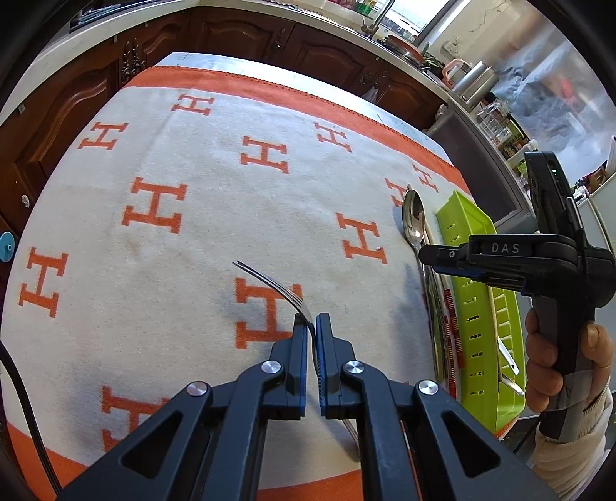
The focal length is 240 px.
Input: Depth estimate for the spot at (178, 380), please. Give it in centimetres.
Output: 10.7
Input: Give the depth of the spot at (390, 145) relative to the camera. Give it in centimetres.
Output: 32.8
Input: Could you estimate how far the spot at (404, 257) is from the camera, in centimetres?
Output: 22.3
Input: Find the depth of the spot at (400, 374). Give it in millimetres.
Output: 166
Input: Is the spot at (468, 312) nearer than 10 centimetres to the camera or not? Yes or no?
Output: no
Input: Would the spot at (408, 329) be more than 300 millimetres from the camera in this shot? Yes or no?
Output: no
